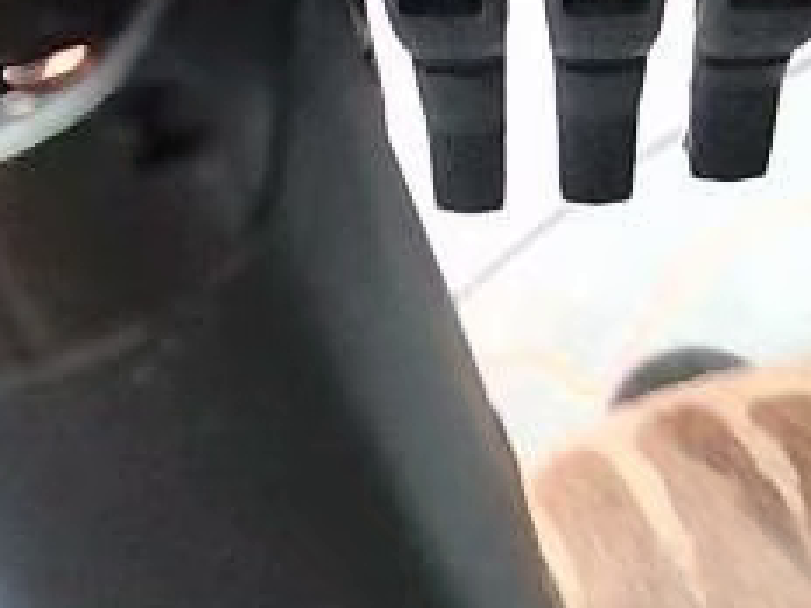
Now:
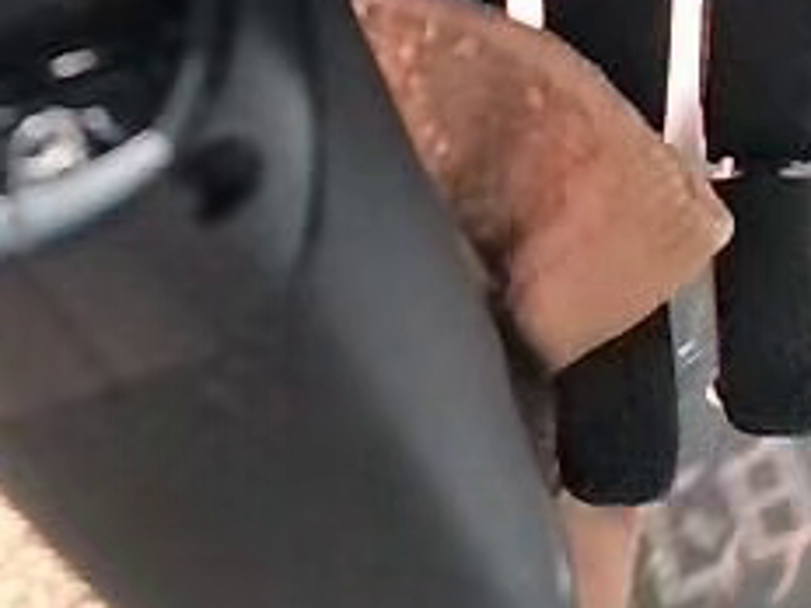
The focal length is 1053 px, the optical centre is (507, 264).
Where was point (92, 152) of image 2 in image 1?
moved
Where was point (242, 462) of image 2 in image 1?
on the gripper
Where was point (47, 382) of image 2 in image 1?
on the gripper
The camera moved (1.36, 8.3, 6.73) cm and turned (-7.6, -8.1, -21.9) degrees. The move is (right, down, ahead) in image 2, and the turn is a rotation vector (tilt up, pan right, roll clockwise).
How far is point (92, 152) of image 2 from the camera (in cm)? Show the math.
Match in image 1: it moved, so can't triangulate
Depth: about 5.7 cm
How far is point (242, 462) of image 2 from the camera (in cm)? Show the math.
Match in image 1: it moves with the camera, so can't triangulate
Depth: about 7.0 cm
